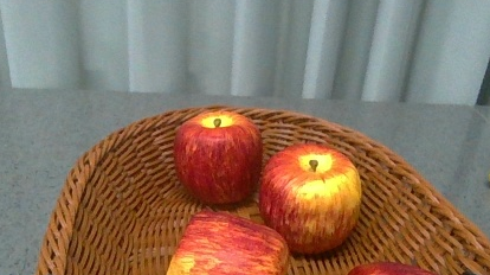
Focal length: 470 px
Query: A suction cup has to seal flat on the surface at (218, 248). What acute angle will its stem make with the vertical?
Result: 29 degrees
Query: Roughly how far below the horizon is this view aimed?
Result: 24 degrees
